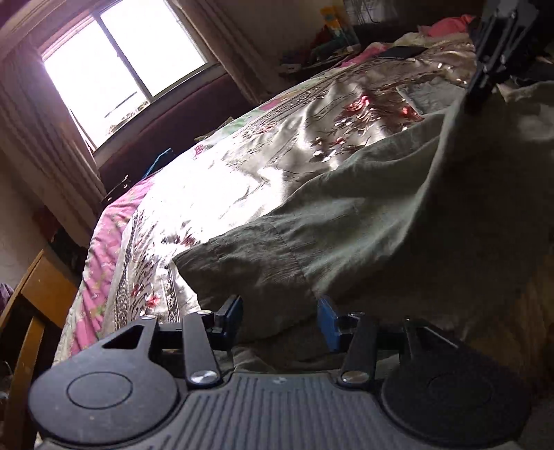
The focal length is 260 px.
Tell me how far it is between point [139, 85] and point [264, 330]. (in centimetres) About 250.3 cm.
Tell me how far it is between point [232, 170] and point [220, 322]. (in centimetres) About 48.3 cm.
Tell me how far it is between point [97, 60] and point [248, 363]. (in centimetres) About 274.2 cm.
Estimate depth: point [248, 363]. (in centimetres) About 16.8 cm.
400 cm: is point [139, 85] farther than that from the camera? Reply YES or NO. NO.
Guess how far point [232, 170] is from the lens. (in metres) About 0.542 m.
